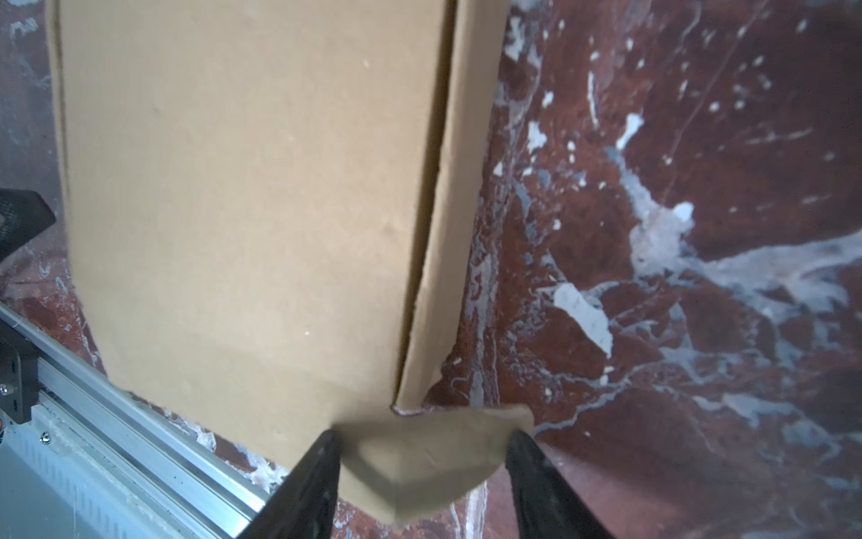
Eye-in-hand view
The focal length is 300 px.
### Sideways distance, fingertips to the cardboard seen at column 270, row 147? (in millimeters) No need to be exact. Reply in plain English.
43 millimetres left to line up with the cardboard seen at column 270, row 147.

### how far is the cardboard seen at column 270, row 147 in front of gripper along the direction its pointing
(in millimeters) No need to be exact. Tell me briefly.
28 millimetres ahead.

### In the tool frame, what's the up-or-down component of the offset to the cardboard seen at column 270, row 147 from the tool axis? (in millimeters) No need to be exact. Tell me briefly.
79 millimetres up.

